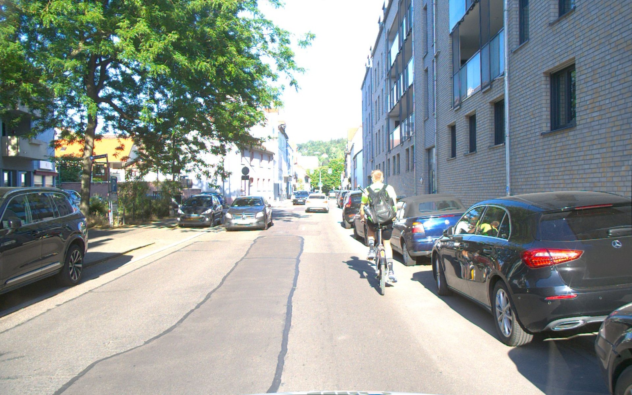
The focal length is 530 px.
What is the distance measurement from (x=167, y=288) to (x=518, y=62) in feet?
31.5

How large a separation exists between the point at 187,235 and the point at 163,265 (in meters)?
8.51

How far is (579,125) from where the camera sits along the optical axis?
10130 millimetres

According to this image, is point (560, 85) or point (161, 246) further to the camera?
point (161, 246)

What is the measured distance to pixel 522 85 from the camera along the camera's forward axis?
1267 cm

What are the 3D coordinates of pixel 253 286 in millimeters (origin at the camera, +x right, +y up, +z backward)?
(-1140, -1470, -8913)

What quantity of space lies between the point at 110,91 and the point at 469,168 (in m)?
19.8

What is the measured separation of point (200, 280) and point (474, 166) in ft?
34.0

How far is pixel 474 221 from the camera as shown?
22.4ft

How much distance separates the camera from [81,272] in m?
10.1

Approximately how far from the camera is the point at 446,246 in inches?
310

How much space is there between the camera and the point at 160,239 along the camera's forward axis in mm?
18687

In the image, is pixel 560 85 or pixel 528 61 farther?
pixel 528 61

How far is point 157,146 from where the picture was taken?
3097 centimetres

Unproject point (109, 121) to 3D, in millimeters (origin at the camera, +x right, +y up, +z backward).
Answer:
(-10863, 3570, -27299)

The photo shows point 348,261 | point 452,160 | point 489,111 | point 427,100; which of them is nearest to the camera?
point 348,261

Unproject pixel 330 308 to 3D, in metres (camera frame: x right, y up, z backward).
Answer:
(0.13, -1.49, -7.23)

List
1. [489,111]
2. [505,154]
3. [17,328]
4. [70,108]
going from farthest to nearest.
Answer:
[70,108], [489,111], [505,154], [17,328]

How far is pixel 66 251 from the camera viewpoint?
9446mm

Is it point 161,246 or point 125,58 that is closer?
point 125,58

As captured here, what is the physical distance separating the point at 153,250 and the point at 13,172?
985 inches

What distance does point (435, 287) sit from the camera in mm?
8739

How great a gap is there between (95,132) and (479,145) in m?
17.5
